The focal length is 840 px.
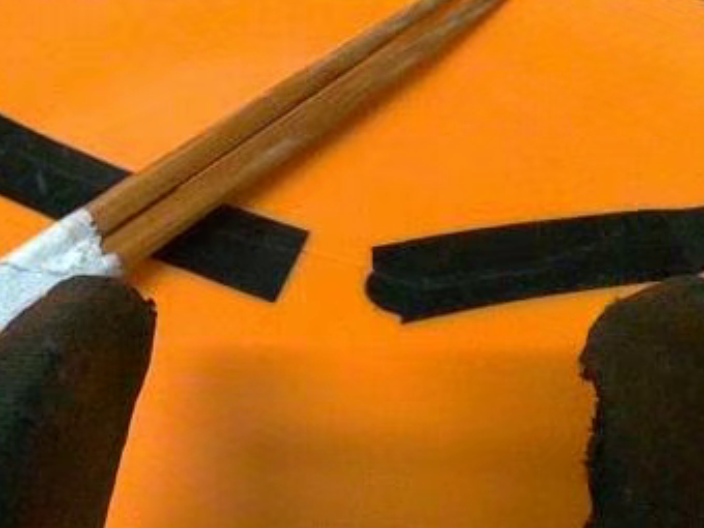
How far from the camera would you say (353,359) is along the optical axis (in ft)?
0.482

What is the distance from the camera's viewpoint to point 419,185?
17.1 centimetres

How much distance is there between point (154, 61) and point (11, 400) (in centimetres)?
12.7

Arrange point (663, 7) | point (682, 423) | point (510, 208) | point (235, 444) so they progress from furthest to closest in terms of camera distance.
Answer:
point (663, 7) → point (510, 208) → point (235, 444) → point (682, 423)

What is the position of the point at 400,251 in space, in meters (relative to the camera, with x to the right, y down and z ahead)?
(0.009, -0.003, 0.161)

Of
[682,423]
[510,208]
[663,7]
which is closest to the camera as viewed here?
[682,423]

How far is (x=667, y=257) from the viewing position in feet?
0.532

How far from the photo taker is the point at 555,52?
0.631 ft

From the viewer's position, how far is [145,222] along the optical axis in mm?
150

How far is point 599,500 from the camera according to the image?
0.353ft

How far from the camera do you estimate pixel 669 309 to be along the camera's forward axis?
0.309 feet

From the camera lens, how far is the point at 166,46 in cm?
18.4

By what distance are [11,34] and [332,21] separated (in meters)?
0.072

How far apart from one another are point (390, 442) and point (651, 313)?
0.055 metres

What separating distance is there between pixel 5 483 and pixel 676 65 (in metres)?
0.170

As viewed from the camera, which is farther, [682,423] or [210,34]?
[210,34]

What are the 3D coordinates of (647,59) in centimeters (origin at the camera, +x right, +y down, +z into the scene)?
(6.6, -4.6, 18.9)

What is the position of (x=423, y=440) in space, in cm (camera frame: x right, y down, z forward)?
(1.2, 2.9, 13.8)

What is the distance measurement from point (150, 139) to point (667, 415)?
0.396 ft

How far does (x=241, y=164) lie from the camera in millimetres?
162

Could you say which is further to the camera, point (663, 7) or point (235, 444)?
point (663, 7)

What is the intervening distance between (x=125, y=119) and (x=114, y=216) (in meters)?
0.037

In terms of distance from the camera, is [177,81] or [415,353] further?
[177,81]
